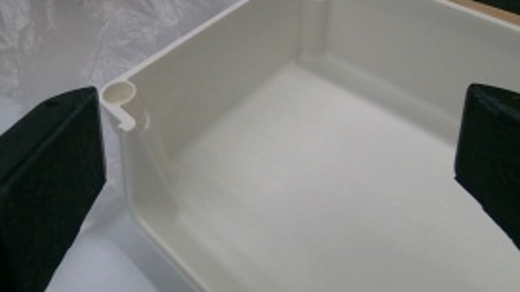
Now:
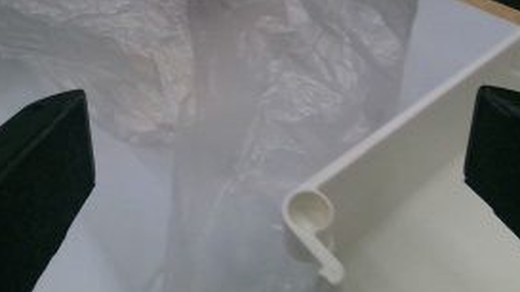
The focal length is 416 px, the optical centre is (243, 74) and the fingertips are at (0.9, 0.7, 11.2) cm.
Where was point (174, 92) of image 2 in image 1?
[14, 25]
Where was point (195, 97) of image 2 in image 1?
[34, 27]
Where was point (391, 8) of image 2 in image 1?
out of view
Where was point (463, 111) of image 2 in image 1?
[267, 30]
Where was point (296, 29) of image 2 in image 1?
out of view
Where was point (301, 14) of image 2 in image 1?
out of view
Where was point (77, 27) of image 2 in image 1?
out of view
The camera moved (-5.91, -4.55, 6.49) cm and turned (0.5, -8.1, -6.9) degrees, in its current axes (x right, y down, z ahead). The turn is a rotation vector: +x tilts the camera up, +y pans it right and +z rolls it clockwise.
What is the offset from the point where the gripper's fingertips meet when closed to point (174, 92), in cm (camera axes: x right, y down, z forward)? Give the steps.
In image 1: (14, 25)
Lens distortion: small
With the camera's turn undone = (14, 25) rotated by (-0.5, 8.1, 6.9) degrees = (92, 10)
Disparity in x = 92 - 174 = -82 px
Pixels from centre = 92 - 243 = -151 px
Depth = (focal length * move right - pixels from centre * move ahead) / disparity = (416 * (-5.91) - (-151) * 6.49) / (-82) = (-2458.56 - (-979.99)) / (-82) = -1478.57 / (-82) = 18.0 cm
Right of the camera = (x - centre x) * depth / focal length = (174 - 243) * 18.0 / 416 = -3.0 cm
Down from the camera = (y - centre y) * depth / focal length = (92 - 74) * 18.0 / 416 = 0.8 cm
From the fingertips = (right, down, depth) - fingertips = (-3.0, 0.8, 18.0) - (0.9, 0.7, 11.2) = (-3.9, 0.1, 6.8) cm
Between the fingers? no
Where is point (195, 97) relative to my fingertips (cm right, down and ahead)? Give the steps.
In image 1: (34, 27)
Lens distortion: small
With the camera's turn undone = (34, 27) rotated by (-0.5, 8.1, 6.9) degrees = (110, 13)
Disparity in x = 110 - 195 = -85 px
Pixels from centre = 110 - 243 = -133 px
Depth = (focal length * move right - pixels from centre * move ahead) / disparity = (416 * (-5.91) - (-133) * 6.49) / (-85) = (-2458.56 - (-863.17)) / (-85) = -1595.39 / (-85) = 18.8 cm
Right of the camera = (x - centre x) * depth / focal length = (195 - 243) * 18.8 / 416 = -2.2 cm
Down from the camera = (y - centre y) * depth / focal length = (97 - 74) * 18.8 / 416 = 1.0 cm
From the fingertips = (right, down, depth) - fingertips = (-2.2, 1.0, 18.8) - (0.9, 0.7, 11.2) = (-3.1, 0.3, 7.6) cm
Between the fingers? no
